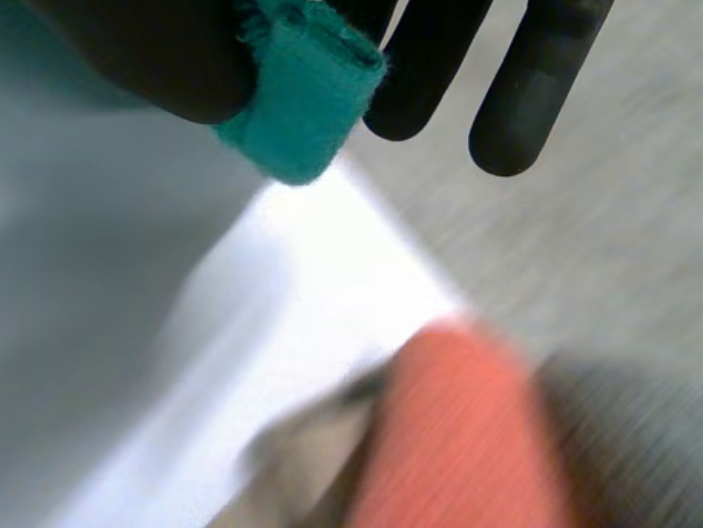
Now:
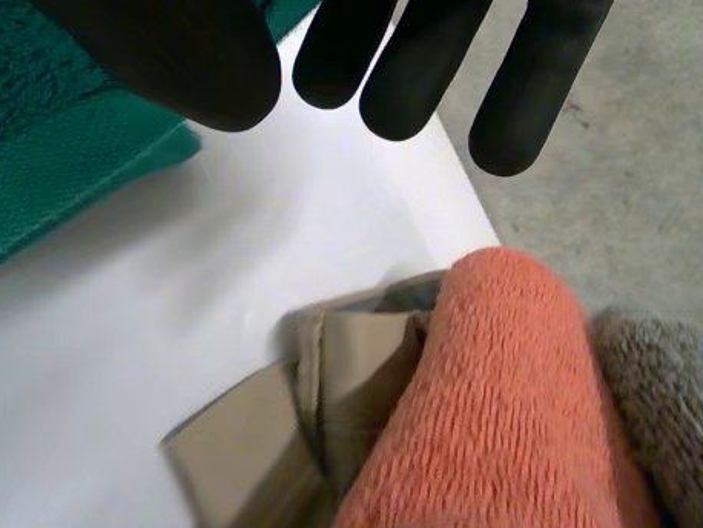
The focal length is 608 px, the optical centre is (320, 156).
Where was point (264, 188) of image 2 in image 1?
[180, 350]
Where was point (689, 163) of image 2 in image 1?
[584, 213]
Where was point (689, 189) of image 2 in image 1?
[591, 236]
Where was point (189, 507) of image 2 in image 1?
out of view
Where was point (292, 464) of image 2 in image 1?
out of view
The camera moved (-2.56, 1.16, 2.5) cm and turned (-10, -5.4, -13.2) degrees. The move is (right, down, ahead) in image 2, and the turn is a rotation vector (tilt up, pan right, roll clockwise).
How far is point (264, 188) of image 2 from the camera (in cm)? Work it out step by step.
Same point in image 1: (180, 350)
Lens distortion: small
Corrected for the turn = (180, 350) rotated by (10, 5.4, 13.2) degrees = (216, 208)
Shift in x = 216 - 264 = -48 px
Pixels from centre = 216 - 320 = -104 px
Depth = (focal length * move right - pixels from centre * move ahead) / shift = (608 * (-2.56) - (-104) * 2.5) / (-48) = (-1556.48 - (-260)) / (-48) = -1296.48 / (-48) = 27.0 cm
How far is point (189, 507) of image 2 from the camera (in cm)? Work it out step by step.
Same point in image 1: out of view, so can't triangulate
Depth ≈ 16.7 cm
